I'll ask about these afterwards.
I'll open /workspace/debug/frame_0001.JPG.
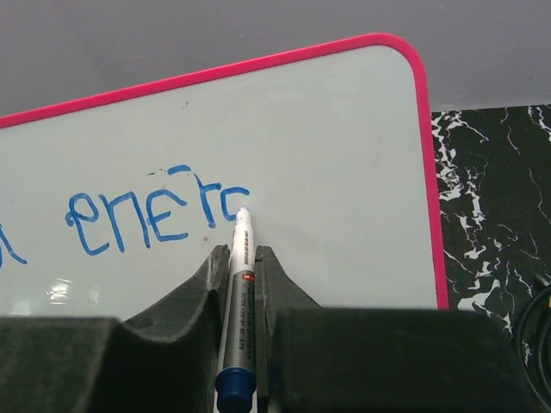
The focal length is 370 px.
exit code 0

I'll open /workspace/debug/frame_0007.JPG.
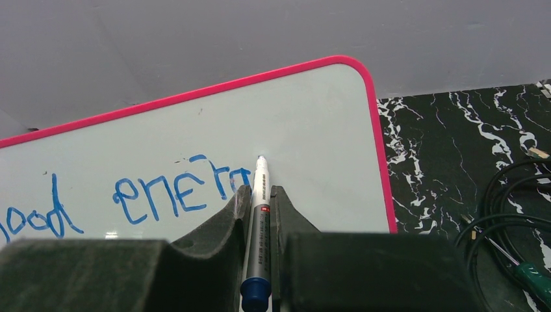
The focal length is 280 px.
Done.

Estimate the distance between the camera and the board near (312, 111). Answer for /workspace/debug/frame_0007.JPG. ~7.8 inches
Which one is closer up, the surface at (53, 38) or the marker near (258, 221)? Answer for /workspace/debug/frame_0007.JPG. The marker near (258, 221)
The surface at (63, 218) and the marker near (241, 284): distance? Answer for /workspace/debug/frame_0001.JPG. ~5.5 inches
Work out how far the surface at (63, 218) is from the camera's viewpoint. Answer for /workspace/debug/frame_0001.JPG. ~8.2 inches
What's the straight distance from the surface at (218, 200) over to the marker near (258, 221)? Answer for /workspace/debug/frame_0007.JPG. ~3.9 inches
